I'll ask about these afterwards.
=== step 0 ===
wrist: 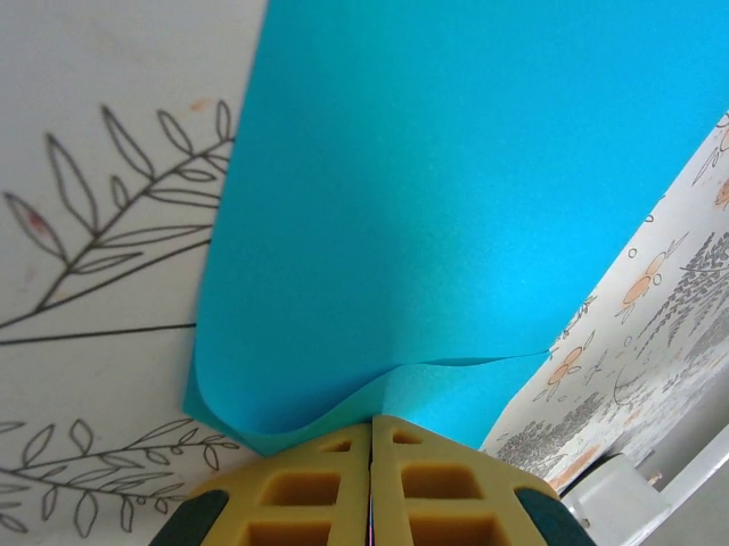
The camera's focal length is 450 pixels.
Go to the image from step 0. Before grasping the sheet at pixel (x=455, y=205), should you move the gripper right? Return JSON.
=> {"answer": true}
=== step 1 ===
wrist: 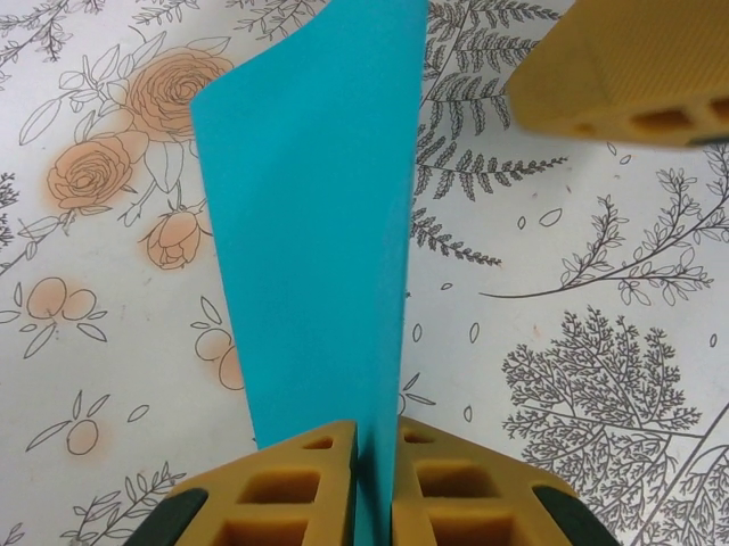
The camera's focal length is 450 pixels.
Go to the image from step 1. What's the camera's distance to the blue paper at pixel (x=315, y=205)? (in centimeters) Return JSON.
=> {"answer_cm": 12.0}
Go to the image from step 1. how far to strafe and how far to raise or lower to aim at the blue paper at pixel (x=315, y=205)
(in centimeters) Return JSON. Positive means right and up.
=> {"right_cm": -1.4, "up_cm": 3.6}
